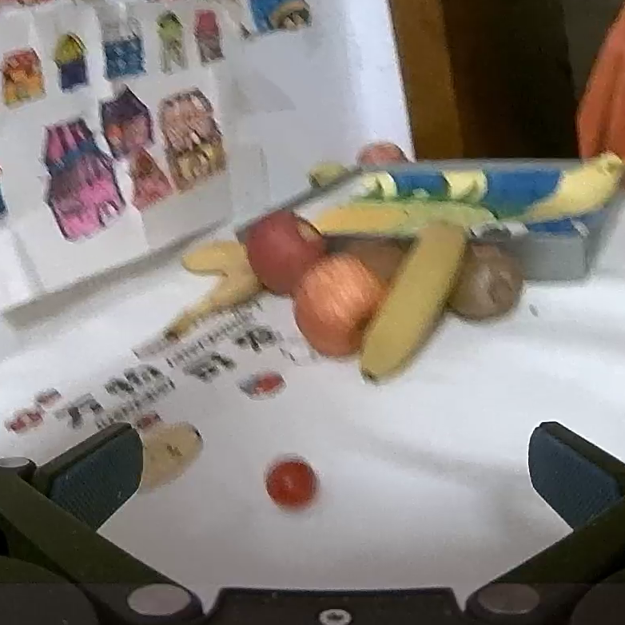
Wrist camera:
Cutting a taut straight cable from the camera to each object, which object, the kiwi located at (490, 283) or the small red tomato located at (290, 481), gets the shorter cable? Return JSON.
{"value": "the small red tomato"}

Comparing closeness to the camera, which of these claims is a mistake: the kiwi located at (490, 283) is nearer or the small red tomato located at (290, 481) is nearer? Return JSON.
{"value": "the kiwi is nearer"}

Which direction, right or left in the image, do you nudge the kiwi located at (490, 283) to move it farther from the small red tomato located at (290, 481)? Return JSON.
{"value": "right"}

Tap the kiwi located at (490, 283) on its side farthest from the small red tomato located at (290, 481). Does it scoot left or right as the camera sees it? Return JSON.
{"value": "left"}

